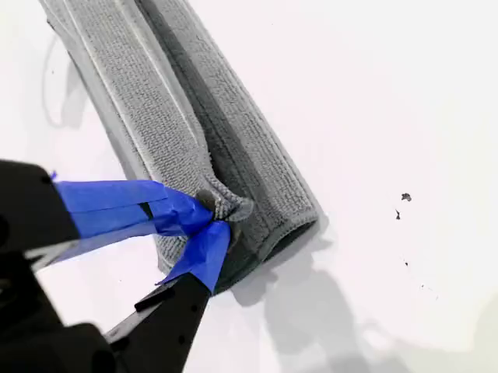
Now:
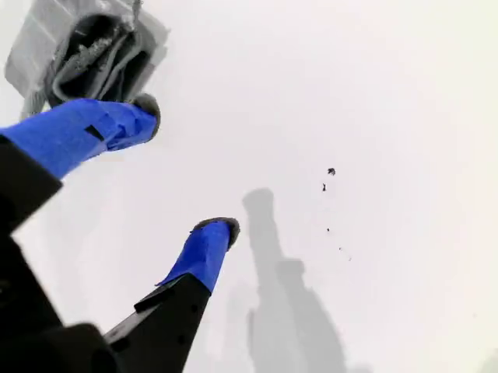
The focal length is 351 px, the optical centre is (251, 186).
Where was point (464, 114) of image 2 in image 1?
out of view
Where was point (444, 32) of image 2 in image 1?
out of view
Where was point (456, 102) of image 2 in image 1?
out of view
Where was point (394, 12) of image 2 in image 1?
out of view
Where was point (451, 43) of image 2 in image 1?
out of view
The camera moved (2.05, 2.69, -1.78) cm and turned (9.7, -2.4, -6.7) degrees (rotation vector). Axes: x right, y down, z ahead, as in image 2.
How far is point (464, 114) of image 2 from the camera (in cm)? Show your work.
Same point in image 1: out of view, so can't triangulate
Estimated depth ≈ 13.7 cm
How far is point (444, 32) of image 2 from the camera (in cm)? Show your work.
Same point in image 1: out of view, so can't triangulate
Estimated depth ≈ 14.1 cm
